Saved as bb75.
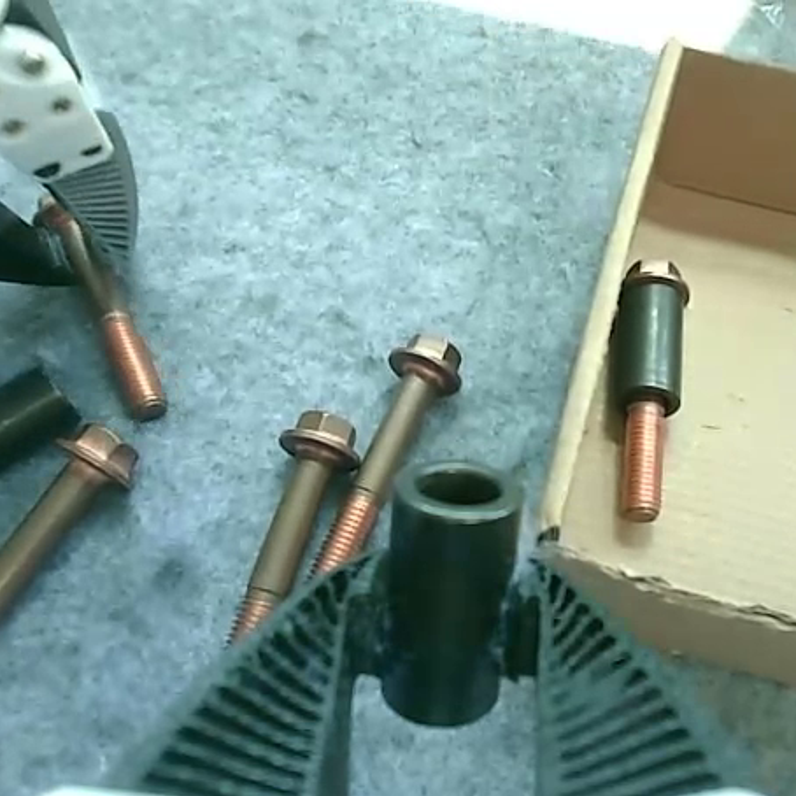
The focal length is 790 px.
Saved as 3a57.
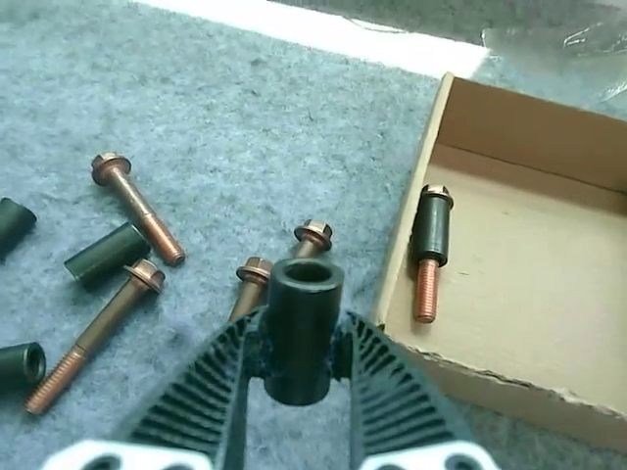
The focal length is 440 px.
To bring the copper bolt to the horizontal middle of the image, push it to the right.
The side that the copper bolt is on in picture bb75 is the left.
